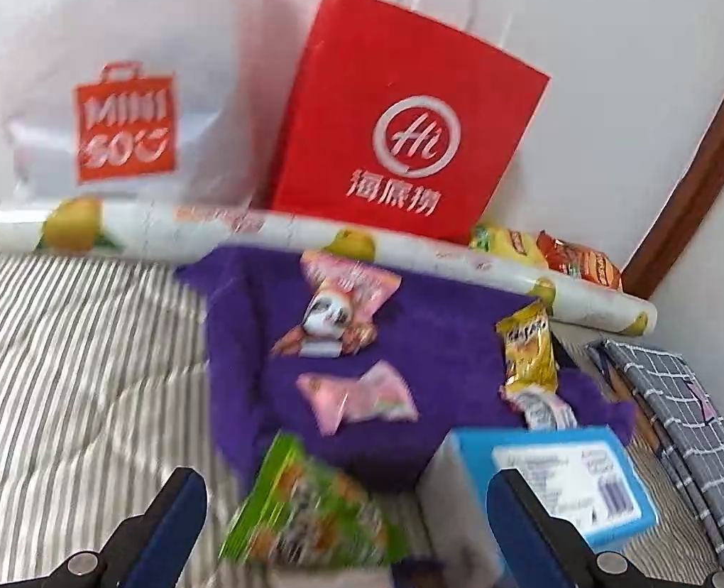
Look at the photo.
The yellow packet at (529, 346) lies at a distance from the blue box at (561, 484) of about 6.9 inches.
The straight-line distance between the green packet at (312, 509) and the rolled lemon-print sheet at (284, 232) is 9.8 inches.
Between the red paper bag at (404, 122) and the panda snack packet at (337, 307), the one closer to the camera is the panda snack packet.
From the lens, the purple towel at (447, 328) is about 16.6 inches away.
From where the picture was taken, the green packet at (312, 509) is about 7.2 inches away.
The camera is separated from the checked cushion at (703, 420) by 17.5 inches.
